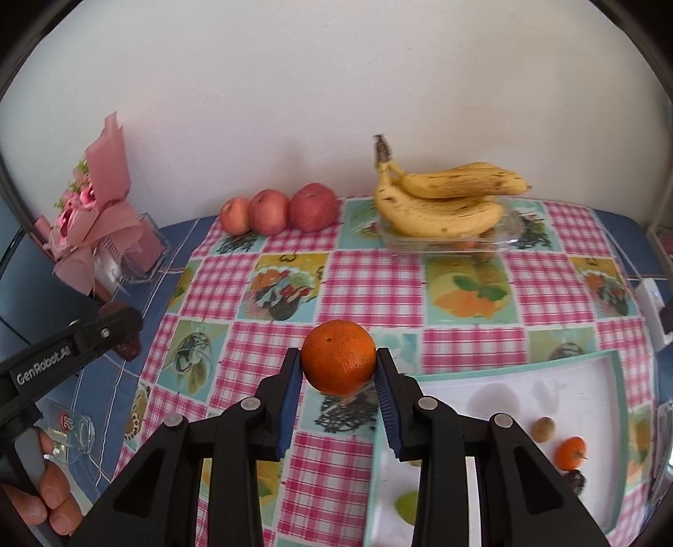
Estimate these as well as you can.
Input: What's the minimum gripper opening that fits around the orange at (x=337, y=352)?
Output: 1.3 in
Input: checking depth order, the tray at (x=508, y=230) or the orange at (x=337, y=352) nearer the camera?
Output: the orange
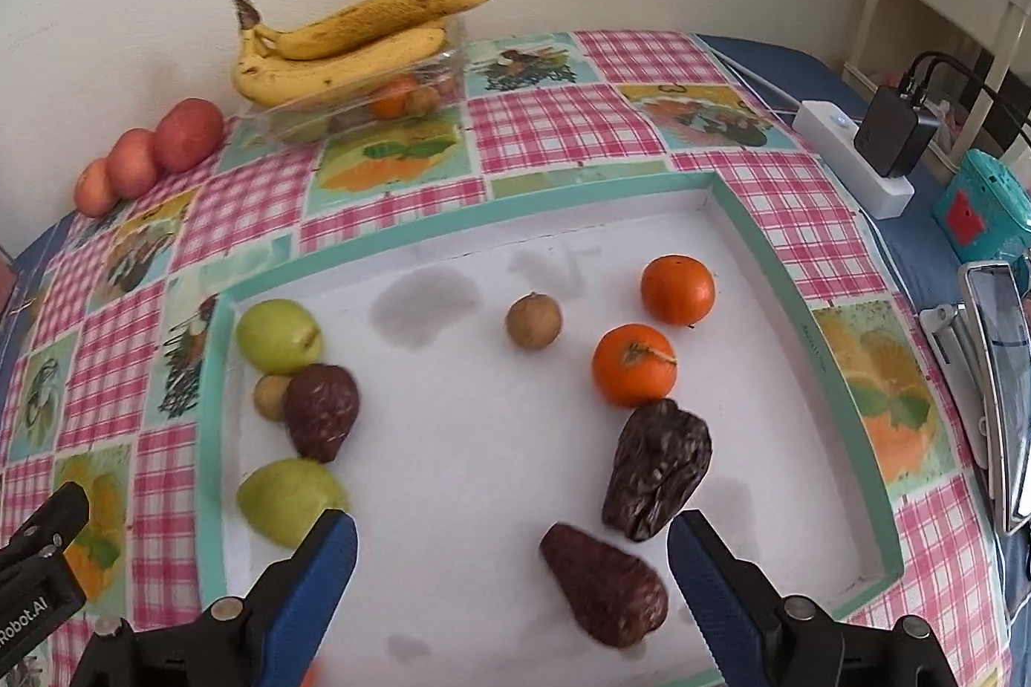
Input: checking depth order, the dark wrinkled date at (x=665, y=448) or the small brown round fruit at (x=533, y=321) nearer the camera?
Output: the dark wrinkled date
